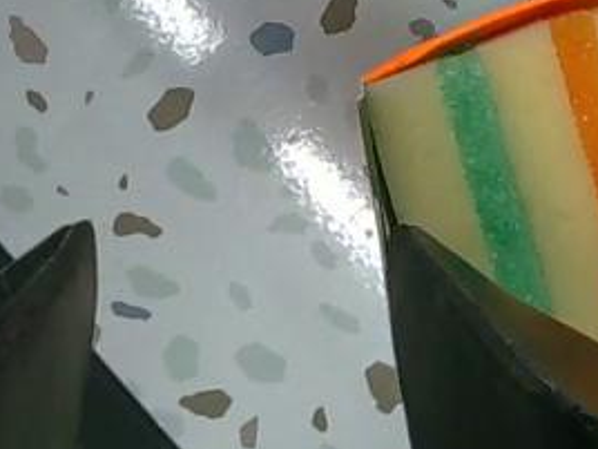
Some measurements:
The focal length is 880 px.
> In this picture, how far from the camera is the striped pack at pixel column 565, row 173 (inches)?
6.5 inches
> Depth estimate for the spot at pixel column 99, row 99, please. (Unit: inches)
12.6 inches
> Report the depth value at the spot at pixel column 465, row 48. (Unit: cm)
16.7 centimetres
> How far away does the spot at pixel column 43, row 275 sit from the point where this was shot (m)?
0.116 metres
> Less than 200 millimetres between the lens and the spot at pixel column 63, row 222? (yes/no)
no
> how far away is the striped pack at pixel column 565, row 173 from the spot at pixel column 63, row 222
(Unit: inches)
8.7 inches
